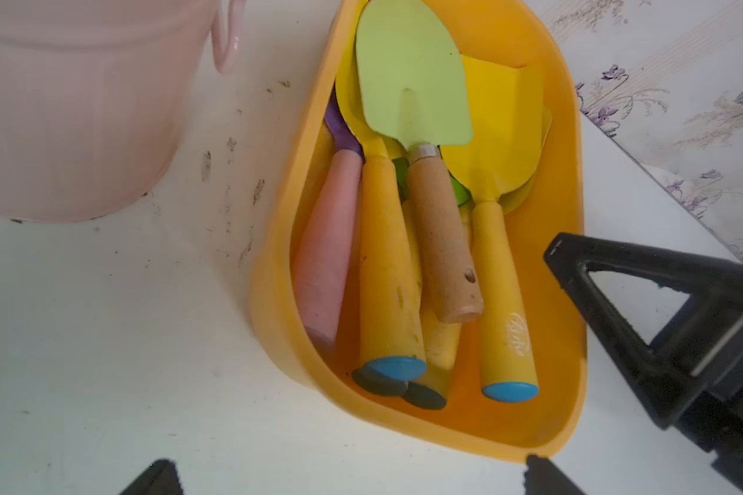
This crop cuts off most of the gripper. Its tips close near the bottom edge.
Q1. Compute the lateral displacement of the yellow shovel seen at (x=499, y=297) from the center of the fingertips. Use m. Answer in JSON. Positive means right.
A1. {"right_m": 0.069}

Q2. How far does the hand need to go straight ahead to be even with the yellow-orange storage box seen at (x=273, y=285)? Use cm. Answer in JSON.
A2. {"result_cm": 4.1}

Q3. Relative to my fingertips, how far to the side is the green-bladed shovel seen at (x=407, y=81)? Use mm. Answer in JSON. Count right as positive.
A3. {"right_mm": 27}

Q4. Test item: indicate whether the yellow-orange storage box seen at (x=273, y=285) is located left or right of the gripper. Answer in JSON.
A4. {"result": "left"}

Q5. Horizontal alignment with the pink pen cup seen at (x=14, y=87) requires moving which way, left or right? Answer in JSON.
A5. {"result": "left"}

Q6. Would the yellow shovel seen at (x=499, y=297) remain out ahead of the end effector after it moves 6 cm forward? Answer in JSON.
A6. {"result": true}

